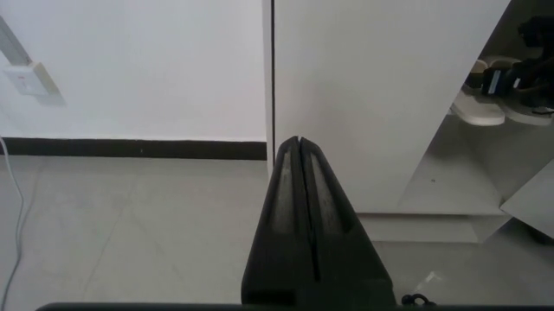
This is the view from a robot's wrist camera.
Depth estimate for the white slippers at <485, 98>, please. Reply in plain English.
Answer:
The estimated depth of the white slippers at <485, 98> from the camera is 0.373 m.
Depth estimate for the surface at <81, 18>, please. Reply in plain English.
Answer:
The estimated depth of the surface at <81, 18> from the camera is 0.495 m.
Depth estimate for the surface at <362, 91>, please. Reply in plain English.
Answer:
The estimated depth of the surface at <362, 91> from the camera is 0.317 m.
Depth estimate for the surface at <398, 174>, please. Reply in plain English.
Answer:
The estimated depth of the surface at <398, 174> from the camera is 0.423 m.
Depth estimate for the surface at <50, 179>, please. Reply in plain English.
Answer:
The estimated depth of the surface at <50, 179> from the camera is 0.675 m.
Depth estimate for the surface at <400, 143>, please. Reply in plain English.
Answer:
The estimated depth of the surface at <400, 143> from the camera is 0.375 m.
